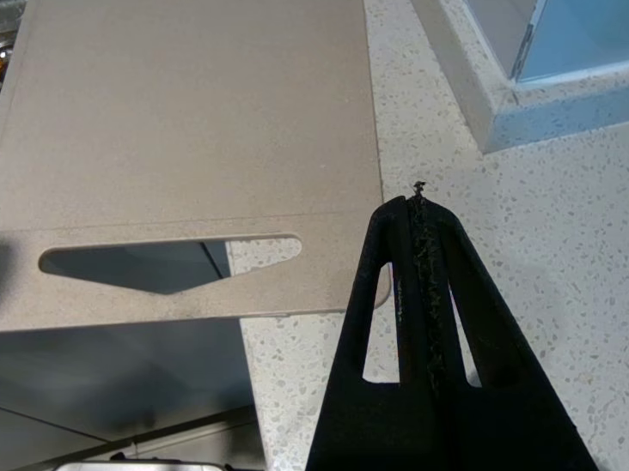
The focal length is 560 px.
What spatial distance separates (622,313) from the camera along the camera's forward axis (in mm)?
302

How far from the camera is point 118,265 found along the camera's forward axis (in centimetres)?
35.2

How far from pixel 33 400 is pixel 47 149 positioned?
1.505 ft

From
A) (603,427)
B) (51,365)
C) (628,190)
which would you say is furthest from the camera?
(51,365)

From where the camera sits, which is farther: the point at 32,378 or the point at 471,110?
the point at 32,378

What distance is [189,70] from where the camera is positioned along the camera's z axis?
1.314ft

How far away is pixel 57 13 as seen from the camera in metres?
0.43

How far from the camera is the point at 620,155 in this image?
0.35 metres

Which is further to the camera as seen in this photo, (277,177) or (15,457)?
(15,457)

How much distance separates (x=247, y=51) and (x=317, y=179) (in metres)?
0.12

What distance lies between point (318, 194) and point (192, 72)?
5.34 inches

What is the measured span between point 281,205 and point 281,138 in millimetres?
51

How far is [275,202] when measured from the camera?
0.35 metres

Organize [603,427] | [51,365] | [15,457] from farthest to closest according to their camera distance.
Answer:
1. [15,457]
2. [51,365]
3. [603,427]

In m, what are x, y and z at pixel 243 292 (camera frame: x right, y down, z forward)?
(-0.040, 0.032, 0.322)

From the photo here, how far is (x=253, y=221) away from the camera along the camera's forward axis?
34.2 centimetres

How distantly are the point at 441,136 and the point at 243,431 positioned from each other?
2.881 feet

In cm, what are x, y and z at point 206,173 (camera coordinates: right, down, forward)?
(-6.8, -3.9, 36.0)

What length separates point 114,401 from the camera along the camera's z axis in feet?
2.62

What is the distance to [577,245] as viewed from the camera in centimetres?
32.3

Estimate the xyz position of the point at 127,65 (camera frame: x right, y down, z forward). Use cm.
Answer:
(-13.3, -12.1, 40.7)

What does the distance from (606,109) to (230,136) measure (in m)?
0.24

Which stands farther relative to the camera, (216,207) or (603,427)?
(216,207)
